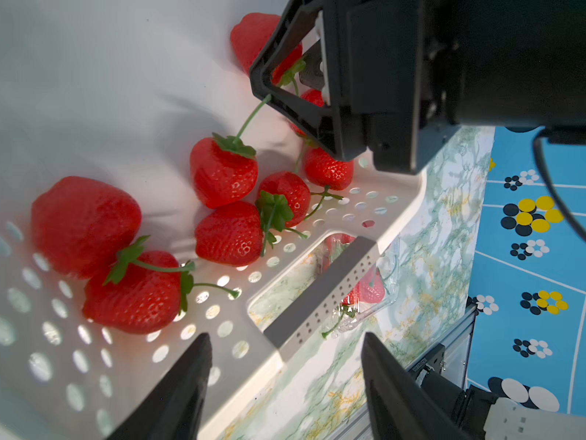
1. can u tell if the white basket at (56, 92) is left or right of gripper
That's left.
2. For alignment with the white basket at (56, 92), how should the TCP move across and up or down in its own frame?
It's 10.6 centimetres to the left and 8.1 centimetres up.
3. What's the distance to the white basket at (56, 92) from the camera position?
It's 11.5 centimetres away.
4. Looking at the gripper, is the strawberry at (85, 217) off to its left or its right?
Going by the photo, left.
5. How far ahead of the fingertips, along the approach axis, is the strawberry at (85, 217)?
About 3.3 centimetres, forward only.
